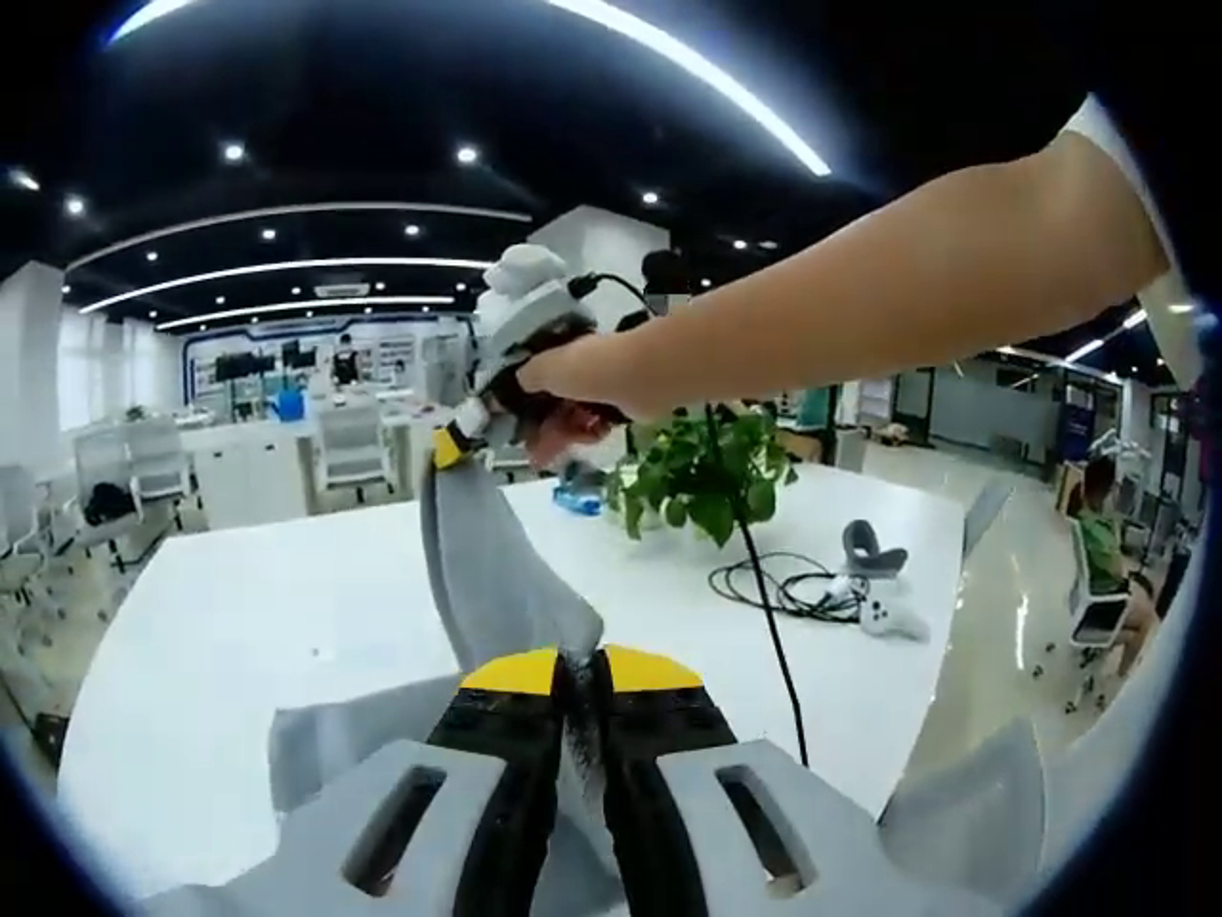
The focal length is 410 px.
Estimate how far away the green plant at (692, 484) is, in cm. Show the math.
True span ≈ 35.4 cm
Endpoints: (624, 523), (774, 439)
Span in the image = √((774 − 624)² + (523 − 439)²) = 172 px
Depth = focal length × true span ÷ span in the image = 410 × 35.4 ÷ 172 = 84.4 cm
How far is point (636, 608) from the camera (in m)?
0.633
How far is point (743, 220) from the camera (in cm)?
343.6
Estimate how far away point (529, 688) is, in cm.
8.5
